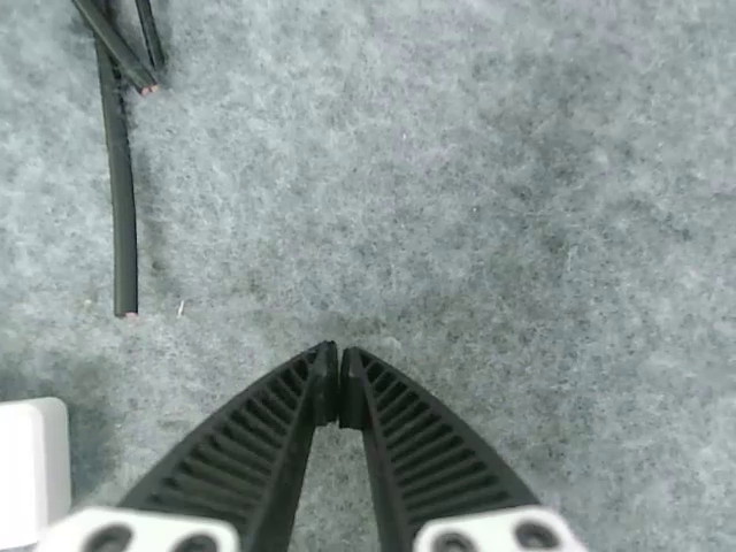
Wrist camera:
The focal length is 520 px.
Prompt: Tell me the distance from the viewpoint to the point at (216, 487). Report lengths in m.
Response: About 0.081 m.

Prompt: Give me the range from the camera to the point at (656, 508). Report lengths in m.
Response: It's about 0.136 m away.

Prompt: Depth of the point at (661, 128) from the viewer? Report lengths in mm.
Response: I'd say 144 mm.

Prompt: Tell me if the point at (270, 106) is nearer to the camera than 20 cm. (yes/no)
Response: Yes

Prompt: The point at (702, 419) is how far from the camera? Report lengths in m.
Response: Somewhere near 0.138 m.

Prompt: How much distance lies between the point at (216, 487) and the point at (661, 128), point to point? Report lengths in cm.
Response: About 14.2 cm apart.

